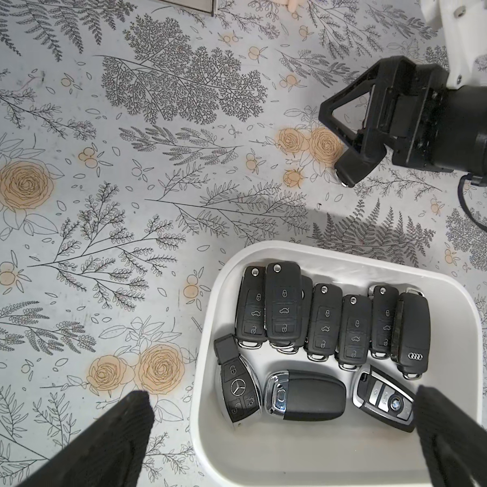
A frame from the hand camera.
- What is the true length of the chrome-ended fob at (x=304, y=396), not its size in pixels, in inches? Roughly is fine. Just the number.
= 3
